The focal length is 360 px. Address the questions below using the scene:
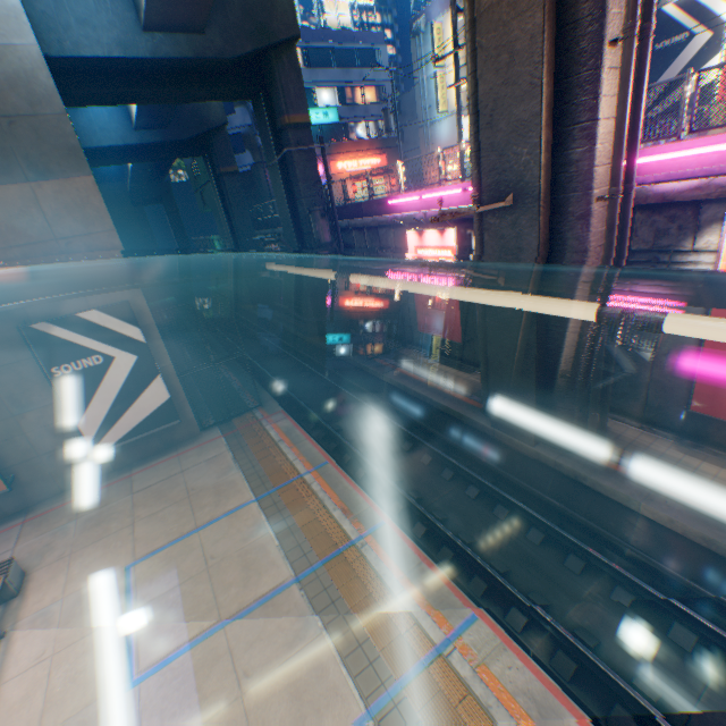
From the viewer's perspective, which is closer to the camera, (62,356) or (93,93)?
(62,356)

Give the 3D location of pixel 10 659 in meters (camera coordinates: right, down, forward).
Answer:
(-7.02, 5.91, 7.23)

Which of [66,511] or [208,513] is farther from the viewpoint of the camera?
[66,511]

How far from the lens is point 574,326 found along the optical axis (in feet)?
27.8

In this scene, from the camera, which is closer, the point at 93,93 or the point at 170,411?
the point at 170,411

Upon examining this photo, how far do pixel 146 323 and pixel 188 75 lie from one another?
11.0m

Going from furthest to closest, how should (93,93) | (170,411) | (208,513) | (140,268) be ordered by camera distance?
(93,93) → (170,411) → (208,513) → (140,268)

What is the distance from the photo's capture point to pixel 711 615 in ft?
22.9

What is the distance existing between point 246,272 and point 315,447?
8128mm

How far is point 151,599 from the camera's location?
26.0 feet

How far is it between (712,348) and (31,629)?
15.8 meters

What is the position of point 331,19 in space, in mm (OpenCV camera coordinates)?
(-2994, -32938, 34844)

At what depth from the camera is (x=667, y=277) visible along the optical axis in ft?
4.33

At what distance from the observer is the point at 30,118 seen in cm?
951

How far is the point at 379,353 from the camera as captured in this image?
18.4 m

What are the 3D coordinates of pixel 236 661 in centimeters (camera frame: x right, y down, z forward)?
(-226, 535, 649)

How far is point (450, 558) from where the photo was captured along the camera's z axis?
29.1 feet

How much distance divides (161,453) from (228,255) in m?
11.2

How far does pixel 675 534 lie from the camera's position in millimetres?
7734

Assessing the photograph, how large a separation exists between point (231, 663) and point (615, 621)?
7356 mm

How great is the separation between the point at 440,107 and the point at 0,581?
110ft

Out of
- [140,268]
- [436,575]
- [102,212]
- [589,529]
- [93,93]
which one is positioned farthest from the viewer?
[93,93]

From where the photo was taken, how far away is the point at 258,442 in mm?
12836
